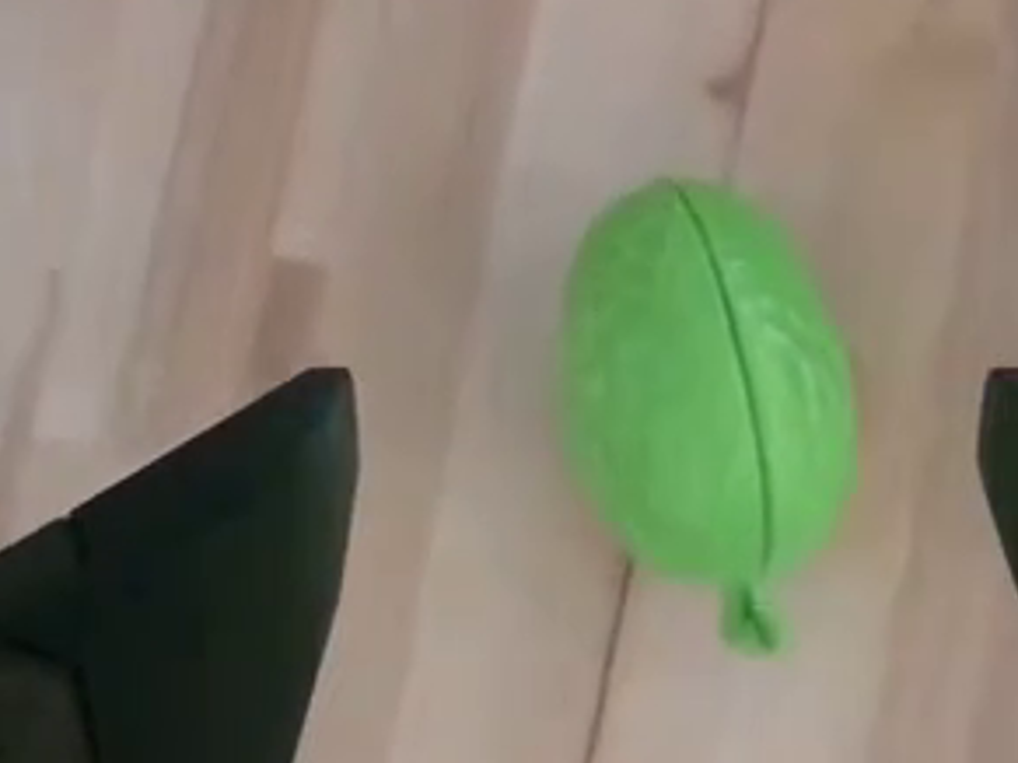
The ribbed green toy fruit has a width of 0.05 meters.
